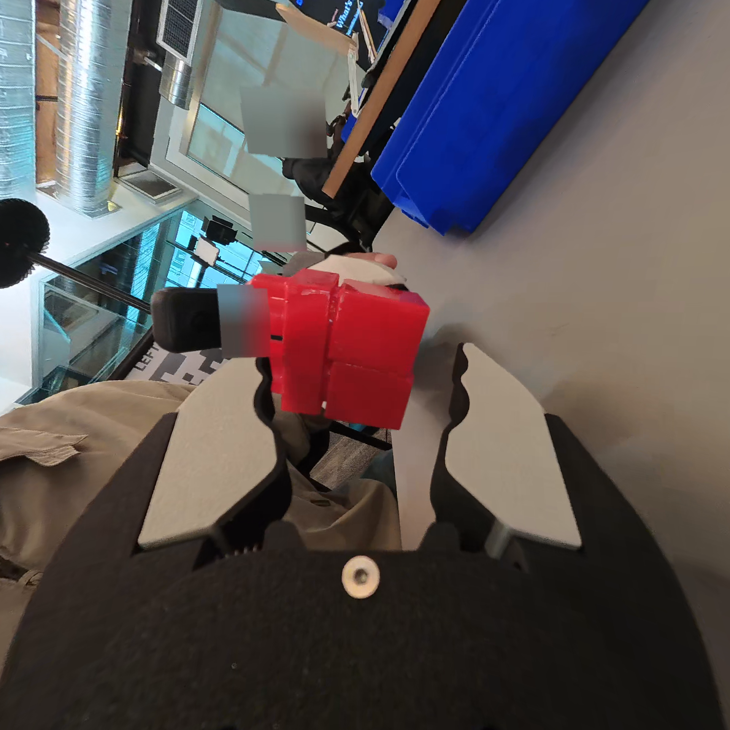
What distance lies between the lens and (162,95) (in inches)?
134.49

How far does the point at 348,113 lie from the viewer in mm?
1404

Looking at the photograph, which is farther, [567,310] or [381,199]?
[381,199]

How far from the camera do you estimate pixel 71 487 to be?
31.5cm

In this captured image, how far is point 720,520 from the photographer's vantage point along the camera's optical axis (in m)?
0.098

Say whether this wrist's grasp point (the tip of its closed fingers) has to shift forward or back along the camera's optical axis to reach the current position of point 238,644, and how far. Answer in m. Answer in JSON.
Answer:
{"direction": "back", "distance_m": 0.101}

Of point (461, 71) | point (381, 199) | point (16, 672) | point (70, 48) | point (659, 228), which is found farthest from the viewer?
point (70, 48)

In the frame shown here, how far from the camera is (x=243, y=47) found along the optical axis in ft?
12.251

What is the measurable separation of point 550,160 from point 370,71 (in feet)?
1.686

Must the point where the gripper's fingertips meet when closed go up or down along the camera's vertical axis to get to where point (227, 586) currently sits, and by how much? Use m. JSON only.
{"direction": "down", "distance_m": 0.044}

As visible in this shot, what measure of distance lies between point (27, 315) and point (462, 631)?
144.59 inches

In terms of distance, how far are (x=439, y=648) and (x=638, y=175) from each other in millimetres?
255

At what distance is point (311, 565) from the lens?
5.1 cm

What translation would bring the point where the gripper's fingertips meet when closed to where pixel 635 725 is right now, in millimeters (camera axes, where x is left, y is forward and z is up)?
(-33, -107, -52)

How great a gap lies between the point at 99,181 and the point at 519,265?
409.8cm

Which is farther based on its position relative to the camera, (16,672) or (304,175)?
(304,175)

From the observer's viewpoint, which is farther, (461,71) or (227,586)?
(461,71)

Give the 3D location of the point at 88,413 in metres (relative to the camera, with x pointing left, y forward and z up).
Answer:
(0.346, 0.383, -0.060)

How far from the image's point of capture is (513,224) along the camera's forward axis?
0.882 ft

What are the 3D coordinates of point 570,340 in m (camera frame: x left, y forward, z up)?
(-0.115, 0.172, 0.014)

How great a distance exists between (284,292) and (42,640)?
0.385 ft

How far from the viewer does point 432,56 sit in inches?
22.84

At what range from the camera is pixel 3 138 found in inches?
79.98

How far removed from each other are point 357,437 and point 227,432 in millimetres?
882

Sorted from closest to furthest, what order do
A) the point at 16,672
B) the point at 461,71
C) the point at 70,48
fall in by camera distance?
the point at 16,672
the point at 461,71
the point at 70,48

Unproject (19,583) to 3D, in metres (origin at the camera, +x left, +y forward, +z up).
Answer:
(0.279, 0.247, -0.176)

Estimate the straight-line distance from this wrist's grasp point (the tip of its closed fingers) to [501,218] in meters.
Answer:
0.234
